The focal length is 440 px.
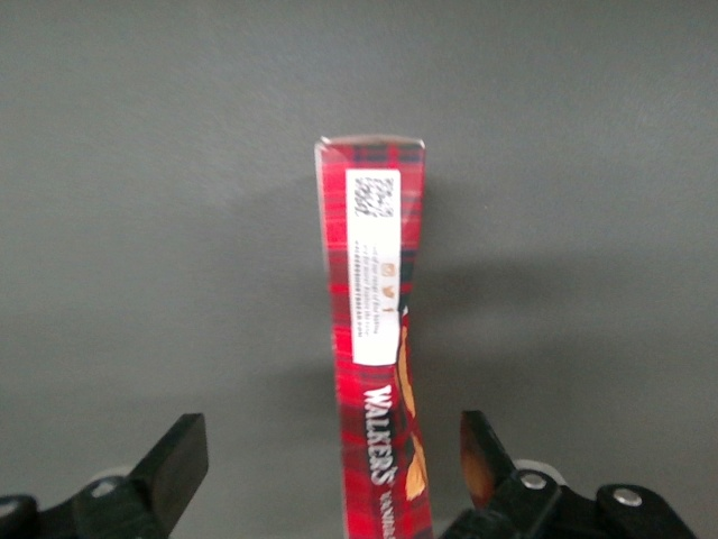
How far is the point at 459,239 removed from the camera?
267 mm

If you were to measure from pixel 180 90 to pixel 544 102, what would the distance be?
21.5 cm

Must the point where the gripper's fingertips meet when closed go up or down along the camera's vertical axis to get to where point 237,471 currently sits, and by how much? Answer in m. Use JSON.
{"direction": "down", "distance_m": 0.080}

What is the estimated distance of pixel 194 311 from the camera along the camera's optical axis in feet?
0.91

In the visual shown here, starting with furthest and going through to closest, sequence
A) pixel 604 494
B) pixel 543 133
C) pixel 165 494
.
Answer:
pixel 543 133, pixel 165 494, pixel 604 494

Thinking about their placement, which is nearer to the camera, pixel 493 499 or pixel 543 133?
pixel 493 499

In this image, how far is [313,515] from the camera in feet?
0.97

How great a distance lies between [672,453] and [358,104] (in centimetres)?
30.2

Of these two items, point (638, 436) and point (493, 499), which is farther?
point (638, 436)

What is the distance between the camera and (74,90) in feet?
0.84

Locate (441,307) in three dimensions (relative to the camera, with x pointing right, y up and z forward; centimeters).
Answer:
(5.0, -2.0, 27.3)

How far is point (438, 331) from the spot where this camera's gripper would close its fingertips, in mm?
129

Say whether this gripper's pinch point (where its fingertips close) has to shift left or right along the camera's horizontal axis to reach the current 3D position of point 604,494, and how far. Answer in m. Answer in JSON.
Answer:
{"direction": "right", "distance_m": 0.066}

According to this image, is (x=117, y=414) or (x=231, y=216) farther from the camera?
(x=117, y=414)

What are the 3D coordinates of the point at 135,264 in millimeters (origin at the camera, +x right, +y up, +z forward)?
(-142, 7, 272)

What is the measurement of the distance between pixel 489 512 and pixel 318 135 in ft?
0.73

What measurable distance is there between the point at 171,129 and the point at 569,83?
0.777 feet

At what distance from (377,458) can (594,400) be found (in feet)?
0.60

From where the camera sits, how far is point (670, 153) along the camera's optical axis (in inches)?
10.15

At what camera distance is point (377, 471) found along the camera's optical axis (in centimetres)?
17.2

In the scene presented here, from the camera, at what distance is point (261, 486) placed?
294mm

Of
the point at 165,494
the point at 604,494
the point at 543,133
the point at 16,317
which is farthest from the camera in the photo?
the point at 16,317

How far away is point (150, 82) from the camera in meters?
0.26

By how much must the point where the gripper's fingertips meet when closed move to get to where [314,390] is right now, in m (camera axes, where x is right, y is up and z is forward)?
(-0.019, -0.022, 0.119)

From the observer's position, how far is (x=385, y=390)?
0.17 meters

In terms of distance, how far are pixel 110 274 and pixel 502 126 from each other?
0.845ft

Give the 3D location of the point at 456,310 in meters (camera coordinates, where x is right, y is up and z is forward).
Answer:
(0.059, -0.022, 0.274)
